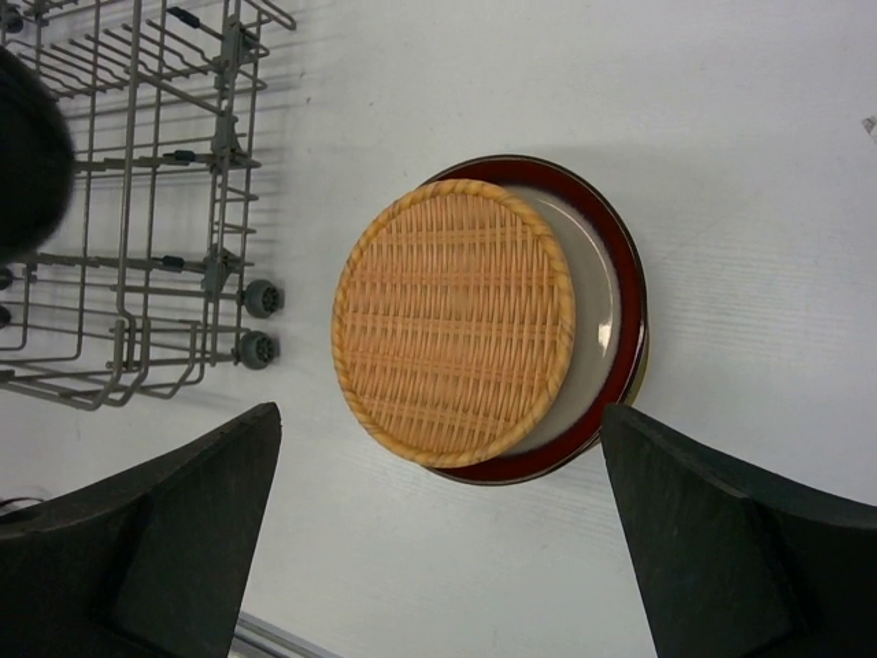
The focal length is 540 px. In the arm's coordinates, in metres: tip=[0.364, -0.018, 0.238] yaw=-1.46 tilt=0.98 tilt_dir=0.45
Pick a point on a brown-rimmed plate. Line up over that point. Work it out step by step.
Brown-rimmed plate: at (607, 363)
Where the gripper would land: (574, 389)
Error right in the image: about 0.018 m
Error up in the image: about 0.014 m
Image right, in the arm's axes = (cos(yaw), sin(yaw)) = (cos(-1.46), sin(-1.46)) = (0.111, -0.994)
Image up, in the arm's axes = (-sin(yaw), cos(yaw)) = (0.994, 0.111)
Move = error right * image right + error up * image up = 0.018 * (0.111, -0.994) + 0.014 * (0.994, 0.111) = (0.016, -0.016) m
Goal = tip + move = (0.364, -0.018) + (0.016, -0.016) = (0.380, -0.034) m
Distance to move = sqrt(0.016^2 + (-0.016)^2) = 0.023 m
Already lined up (within 0.02 m)? 0.023 >= 0.02, so no
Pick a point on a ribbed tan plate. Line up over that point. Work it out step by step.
Ribbed tan plate: at (455, 311)
Where the gripper would land: (574, 389)
Error right in the image: about -0.072 m
Error up in the image: about 0.047 m
Image right, in the arm's axes = (cos(yaw), sin(yaw)) = (cos(-1.46), sin(-1.46)) = (0.111, -0.994)
Image up, in the arm's axes = (-sin(yaw), cos(yaw)) = (0.994, 0.111)
Move = error right * image right + error up * image up = -0.072 * (0.111, -0.994) + 0.047 * (0.994, 0.111) = (0.039, 0.077) m
Goal = tip + move = (0.364, -0.018) + (0.039, 0.077) = (0.403, 0.059) m
Distance to move = sqrt(0.039^2 + 0.077^2) = 0.086 m
Already lined up (within 0.02 m)? 0.086 >= 0.02, so no
